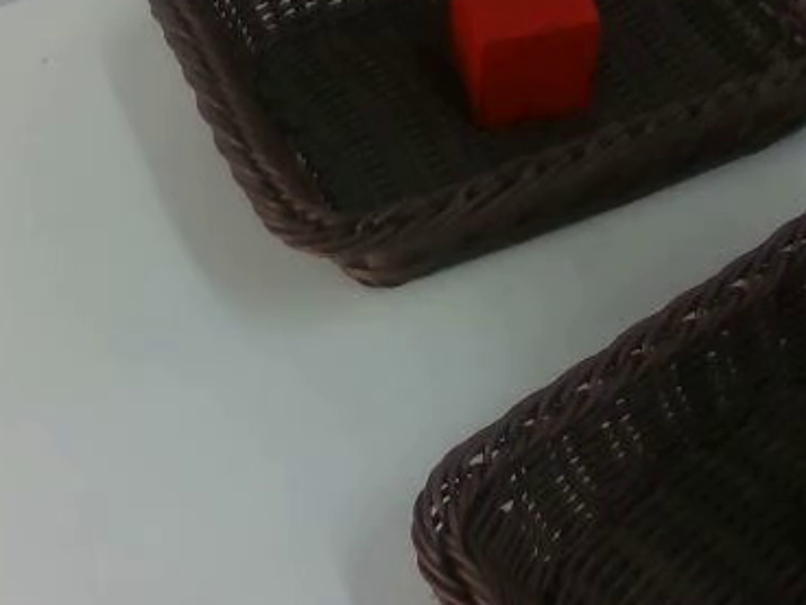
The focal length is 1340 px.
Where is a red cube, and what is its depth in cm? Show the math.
Position in the image: (525, 22)
Edges: (455, 44), (599, 19)
Size in pixels = sqrt((599 - 455)^2 + (44 - 19)^2) = 146 px
Real size: about 5.8 cm
Depth = focal length * real size / size in pixels = 1340 * 5.8 / 146 = 53.2 cm
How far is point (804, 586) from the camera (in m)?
0.452
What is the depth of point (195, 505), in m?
0.494
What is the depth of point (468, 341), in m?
0.528
